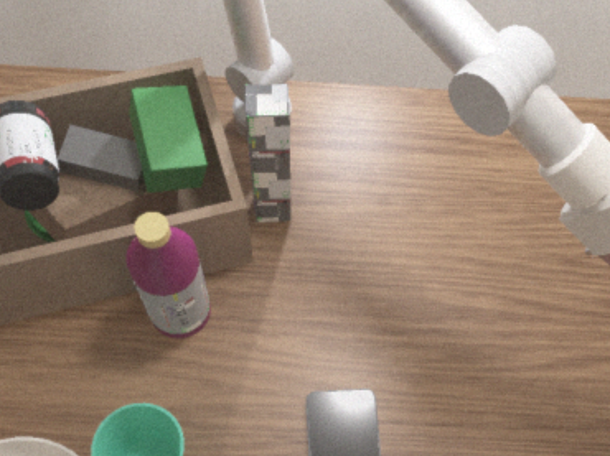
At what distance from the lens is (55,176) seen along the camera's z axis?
80.0 cm

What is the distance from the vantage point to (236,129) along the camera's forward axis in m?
0.99

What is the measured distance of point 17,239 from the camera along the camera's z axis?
0.91 meters

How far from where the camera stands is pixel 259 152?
0.81 meters

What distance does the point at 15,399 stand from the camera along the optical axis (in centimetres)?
81.9

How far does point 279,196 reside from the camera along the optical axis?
0.88 m

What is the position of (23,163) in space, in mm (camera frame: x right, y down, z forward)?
(-273, -60, 781)

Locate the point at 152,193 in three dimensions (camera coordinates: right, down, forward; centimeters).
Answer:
(-16.7, -3.6, 87.1)

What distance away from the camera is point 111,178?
850mm

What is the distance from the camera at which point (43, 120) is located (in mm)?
839

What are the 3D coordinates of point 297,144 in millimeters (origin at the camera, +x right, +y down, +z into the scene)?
(-9, -102, 985)

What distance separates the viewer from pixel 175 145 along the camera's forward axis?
81.9 cm
